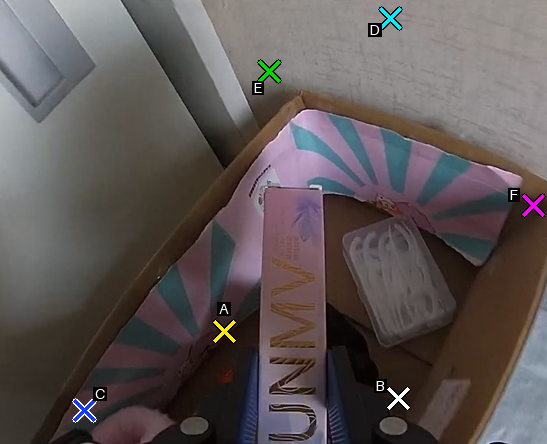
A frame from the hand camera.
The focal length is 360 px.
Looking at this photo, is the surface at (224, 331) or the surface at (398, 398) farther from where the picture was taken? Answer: the surface at (224, 331)
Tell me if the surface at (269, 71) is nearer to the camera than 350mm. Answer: yes
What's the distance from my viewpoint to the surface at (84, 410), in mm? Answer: roughly 160mm
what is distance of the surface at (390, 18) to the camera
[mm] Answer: roughly 147mm
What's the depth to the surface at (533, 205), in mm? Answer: roughly 152mm
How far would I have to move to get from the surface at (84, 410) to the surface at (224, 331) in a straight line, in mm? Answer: roughly 107mm
